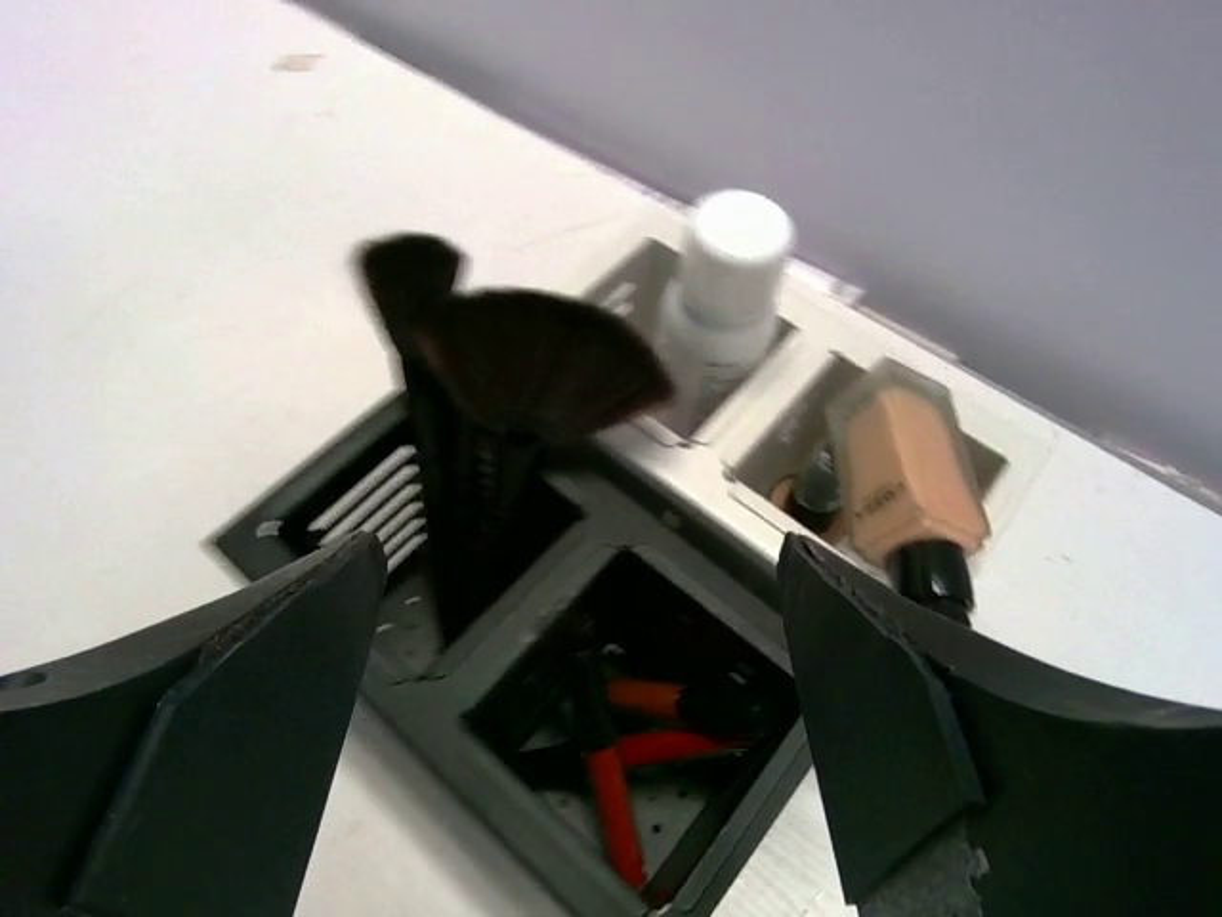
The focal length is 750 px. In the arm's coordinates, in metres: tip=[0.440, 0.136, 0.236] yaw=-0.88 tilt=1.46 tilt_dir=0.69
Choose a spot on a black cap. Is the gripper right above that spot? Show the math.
Black cap: at (927, 572)
Spot straight below the gripper: (576, 742)
Offset right in the picture ≈ 0.104 m
Offset up in the picture ≈ 0.028 m
Picture right, in the arm's axes = (cos(yaw), sin(yaw)) = (cos(-0.88), sin(-0.88)) = (0.637, -0.771)
Picture up, in the arm's axes = (-sin(yaw), cos(yaw)) = (0.771, 0.637)
Move = offset right × picture right + offset up × picture up = 0.104 × (0.637, -0.771) + 0.028 × (0.771, 0.637) = (0.088, -0.062) m
New position = tip + move = (0.440, 0.136) + (0.088, -0.062) = (0.528, 0.074) m
Length of the move = √(0.088² + (-0.062)²) = 0.108 m
Lined up (within 0.02 m)? 0.108 ≥ 0.02, so no
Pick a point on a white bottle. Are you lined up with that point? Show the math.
White bottle: at (718, 306)
Spot straight below the gripper: (576, 742)
Offset right in the picture ≈ 0.045 m
Offset up in the picture ≈ 0.120 m
Picture right, in the arm's axes = (cos(yaw), sin(yaw)) = (cos(-0.88), sin(-0.88)) = (0.637, -0.771)
Picture up, in the arm's axes = (-sin(yaw), cos(yaw)) = (0.771, 0.637)
Move = offset right × picture right + offset up × picture up = 0.045 × (0.637, -0.771) + 0.120 × (0.771, 0.637) = (0.121, 0.042) m
New position = tip + move = (0.440, 0.136) + (0.121, 0.042) = (0.561, 0.178) m
Length of the move = √(0.121² + 0.042²) = 0.128 m
Lined up (within 0.02 m)? 0.128 ≥ 0.02, so no
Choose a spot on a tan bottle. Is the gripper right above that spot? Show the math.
Tan bottle: at (913, 511)
Spot straight below the gripper: (576, 742)
Offset right in the picture ≈ 0.101 m
Offset up in the picture ≈ 0.046 m
Picture right, in the arm's axes = (cos(yaw), sin(yaw)) = (cos(-0.88), sin(-0.88)) = (0.637, -0.771)
Picture up, in the arm's axes = (-sin(yaw), cos(yaw)) = (0.771, 0.637)
Move = offset right × picture right + offset up × picture up = 0.101 × (0.637, -0.771) + 0.046 × (0.771, 0.637) = (0.100, -0.049) m
New position = tip + move = (0.440, 0.136) + (0.100, -0.049) = (0.540, 0.087) m
Length of the move = √(0.100² + (-0.049)²) = 0.111 m
Lined up (within 0.02 m)? 0.111 ≥ 0.02, so no
